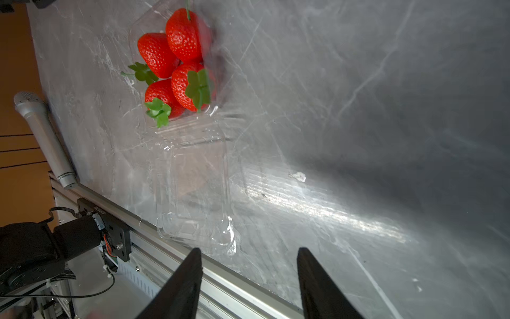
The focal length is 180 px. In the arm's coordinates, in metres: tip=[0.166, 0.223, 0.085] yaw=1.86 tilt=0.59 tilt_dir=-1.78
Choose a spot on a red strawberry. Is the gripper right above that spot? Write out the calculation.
Red strawberry: at (183, 29)
Where the gripper would land: (293, 203)
Gap right in the picture ≈ -0.088 m
Gap up in the picture ≈ 0.135 m
Picture right, in the arm's axes = (cos(yaw), sin(yaw)) = (cos(1.86), sin(1.86)) = (-0.285, 0.958)
Picture up, in the arm's axes = (-sin(yaw), cos(yaw)) = (-0.958, -0.285)
Move = gap right × picture right + gap up × picture up = -0.088 × (-0.285, 0.958) + 0.135 × (-0.958, -0.285) = (-0.104, -0.123) m
Goal = tip + move = (0.166, 0.223) + (-0.104, -0.123) = (0.062, 0.100) m
Distance to move = √((-0.104)² + (-0.123)²) = 0.161 m
Lined up (within 0.02 m)? 0.161 ≥ 0.02, so no
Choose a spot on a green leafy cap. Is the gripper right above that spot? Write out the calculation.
Green leafy cap: at (160, 110)
Where the gripper would land: (293, 203)
Gap right in the picture ≈ -0.126 m
Gap up in the picture ≈ 0.075 m
Picture right, in the arm's axes = (cos(yaw), sin(yaw)) = (cos(1.86), sin(1.86)) = (-0.285, 0.958)
Picture up, in the arm's axes = (-sin(yaw), cos(yaw)) = (-0.958, -0.285)
Move = gap right × picture right + gap up × picture up = -0.126 × (-0.285, 0.958) + 0.075 × (-0.958, -0.285) = (-0.036, -0.142) m
Goal = tip + move = (0.166, 0.223) + (-0.036, -0.142) = (0.130, 0.081) m
Distance to move = √((-0.036)² + (-0.142)²) = 0.146 m
Lined up (within 0.02 m)? 0.146 ≥ 0.02, so no
